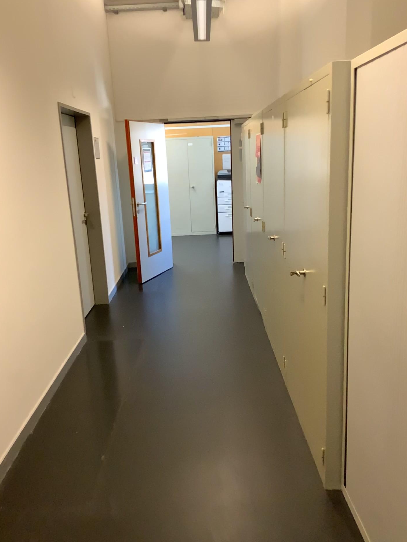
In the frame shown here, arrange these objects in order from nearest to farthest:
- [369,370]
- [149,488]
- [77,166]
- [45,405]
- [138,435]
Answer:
1. [369,370]
2. [149,488]
3. [138,435]
4. [45,405]
5. [77,166]

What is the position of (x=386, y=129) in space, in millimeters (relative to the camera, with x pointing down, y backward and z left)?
(-442, -1436, -572)

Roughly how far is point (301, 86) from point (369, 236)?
0.97 m

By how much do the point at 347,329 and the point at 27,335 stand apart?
6.14ft

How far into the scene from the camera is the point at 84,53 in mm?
4488

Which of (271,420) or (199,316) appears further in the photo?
(199,316)

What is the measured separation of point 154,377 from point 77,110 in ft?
8.14

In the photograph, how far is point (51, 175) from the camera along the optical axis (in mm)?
3309

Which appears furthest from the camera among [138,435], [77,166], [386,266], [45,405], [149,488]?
[77,166]

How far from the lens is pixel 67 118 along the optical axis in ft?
13.7

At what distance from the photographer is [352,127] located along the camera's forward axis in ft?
5.57

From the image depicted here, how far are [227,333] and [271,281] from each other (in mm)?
843

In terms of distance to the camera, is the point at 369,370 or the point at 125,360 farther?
the point at 125,360

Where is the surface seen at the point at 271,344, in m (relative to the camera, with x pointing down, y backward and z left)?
(0.59, -3.68, -0.54)

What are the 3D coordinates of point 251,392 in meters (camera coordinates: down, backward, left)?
(0.83, -3.14, -0.33)

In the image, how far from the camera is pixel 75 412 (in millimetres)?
2992

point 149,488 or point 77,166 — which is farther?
point 77,166

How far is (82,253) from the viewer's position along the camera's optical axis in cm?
441

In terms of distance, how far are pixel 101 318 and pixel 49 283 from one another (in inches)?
58.0

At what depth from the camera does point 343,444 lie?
2.12 meters

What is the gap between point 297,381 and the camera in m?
2.61

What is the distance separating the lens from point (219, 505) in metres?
2.15

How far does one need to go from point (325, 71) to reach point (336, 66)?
3.5 inches
